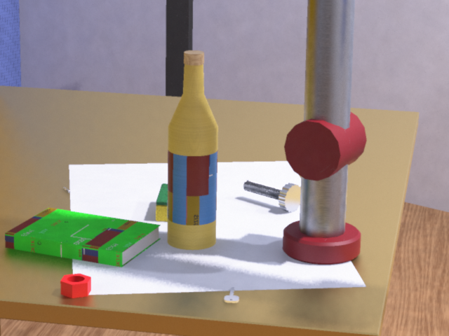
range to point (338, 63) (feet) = 6
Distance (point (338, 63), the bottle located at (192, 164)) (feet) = 1
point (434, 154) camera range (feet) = 16
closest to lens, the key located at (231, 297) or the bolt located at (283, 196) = key
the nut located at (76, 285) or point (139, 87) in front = nut located at (76, 285)
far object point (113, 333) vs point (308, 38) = point (113, 333)
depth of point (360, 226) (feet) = 7
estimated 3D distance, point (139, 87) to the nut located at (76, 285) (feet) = 13
